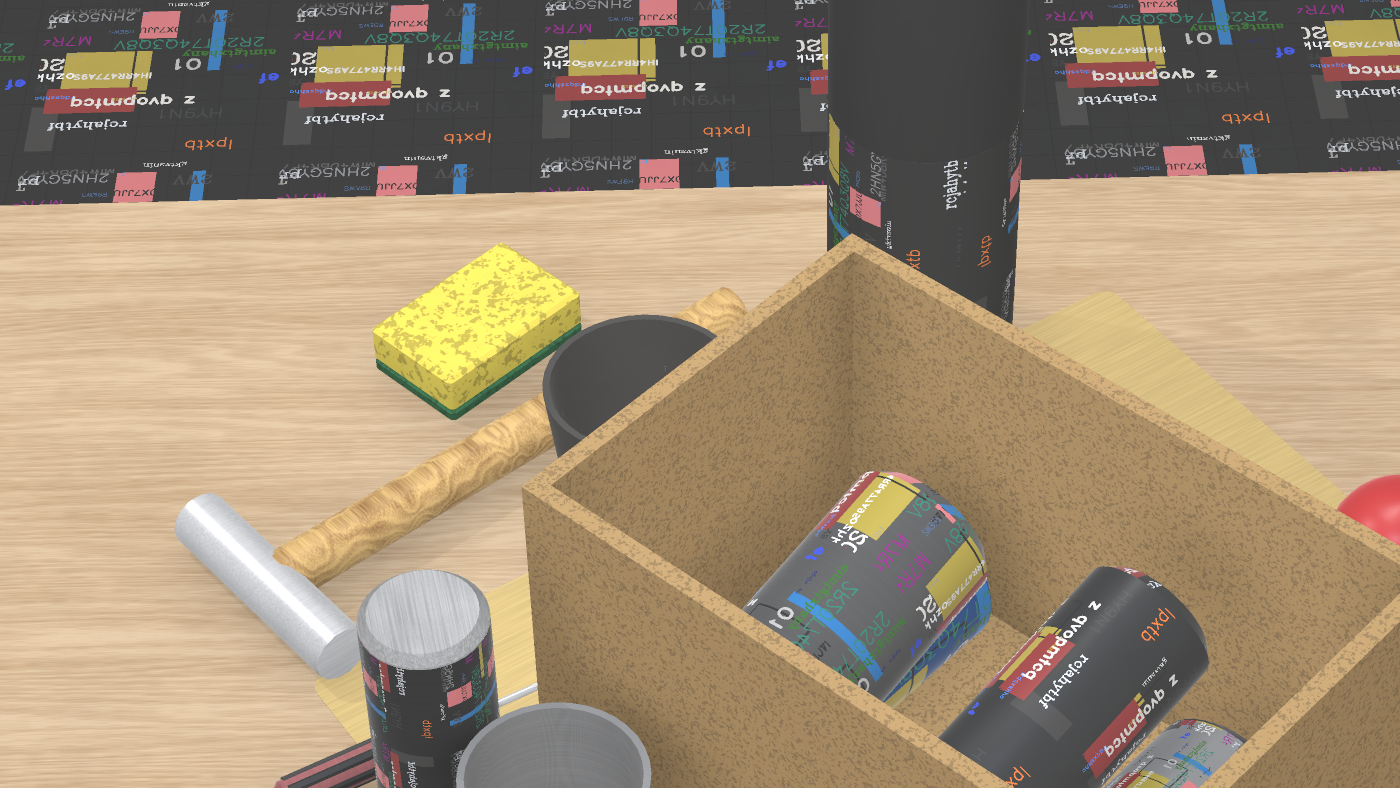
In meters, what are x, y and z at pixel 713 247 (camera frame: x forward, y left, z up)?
(1.760, -0.007, 0.072)

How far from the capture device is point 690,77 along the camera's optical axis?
10.533 feet

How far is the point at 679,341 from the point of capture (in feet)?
5.117

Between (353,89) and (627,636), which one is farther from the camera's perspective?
(353,89)

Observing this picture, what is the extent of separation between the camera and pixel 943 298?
1478 mm

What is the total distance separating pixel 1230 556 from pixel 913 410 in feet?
0.549

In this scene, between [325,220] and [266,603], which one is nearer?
[266,603]

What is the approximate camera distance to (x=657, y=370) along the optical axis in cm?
157.3

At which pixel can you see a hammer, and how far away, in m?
(373, 522), 1.596 m

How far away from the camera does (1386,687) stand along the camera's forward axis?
1.366 metres

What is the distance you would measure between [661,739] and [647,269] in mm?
372

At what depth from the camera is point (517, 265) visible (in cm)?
171.3

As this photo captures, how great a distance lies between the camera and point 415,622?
1.402 metres

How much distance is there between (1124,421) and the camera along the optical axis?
1.434 meters

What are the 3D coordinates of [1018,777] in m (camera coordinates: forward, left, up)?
(1.371, -0.123, -0.148)

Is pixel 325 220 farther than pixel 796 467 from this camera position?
Yes

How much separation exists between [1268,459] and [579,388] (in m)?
0.328

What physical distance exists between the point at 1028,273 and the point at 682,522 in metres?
0.317
